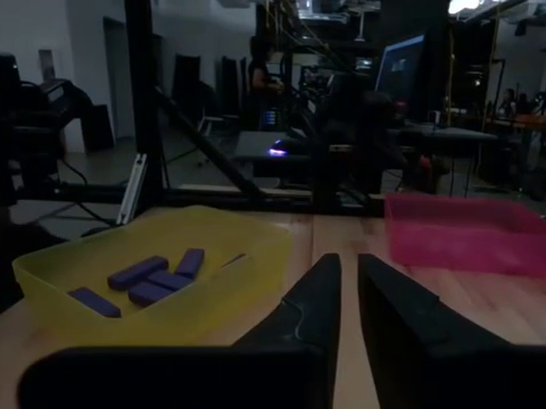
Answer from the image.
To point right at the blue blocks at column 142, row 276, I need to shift 23 cm left and 19 cm down.
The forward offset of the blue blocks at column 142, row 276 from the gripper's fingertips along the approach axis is 31 cm.
